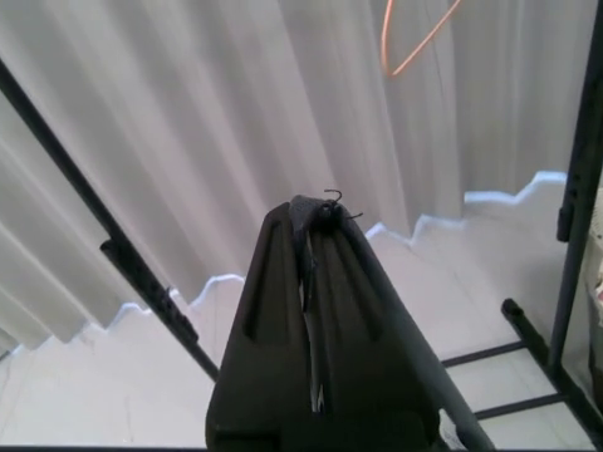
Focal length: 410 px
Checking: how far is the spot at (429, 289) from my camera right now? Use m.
About 1.28 m.

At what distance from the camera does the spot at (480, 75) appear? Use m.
About 1.17 m.

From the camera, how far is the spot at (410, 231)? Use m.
About 1.44 m.

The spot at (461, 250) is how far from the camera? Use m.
About 1.36 m.

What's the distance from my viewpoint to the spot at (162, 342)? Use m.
About 1.39 m.

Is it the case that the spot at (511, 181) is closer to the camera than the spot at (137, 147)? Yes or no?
No.

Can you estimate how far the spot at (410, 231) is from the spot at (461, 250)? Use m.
About 0.17 m.

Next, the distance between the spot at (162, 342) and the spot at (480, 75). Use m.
About 1.29 m.

